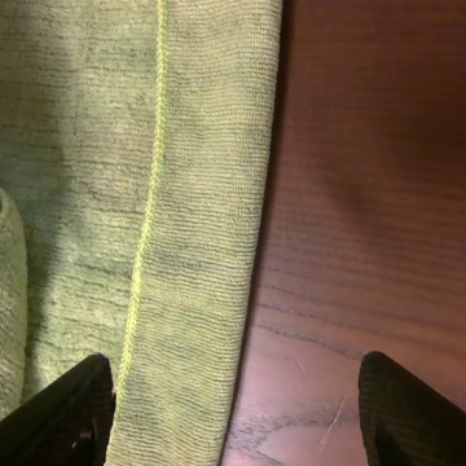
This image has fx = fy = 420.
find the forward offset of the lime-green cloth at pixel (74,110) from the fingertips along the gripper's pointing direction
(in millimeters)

139 mm

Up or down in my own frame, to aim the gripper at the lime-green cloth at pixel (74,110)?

up

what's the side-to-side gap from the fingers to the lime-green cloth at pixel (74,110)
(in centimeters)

left by 7.8 cm

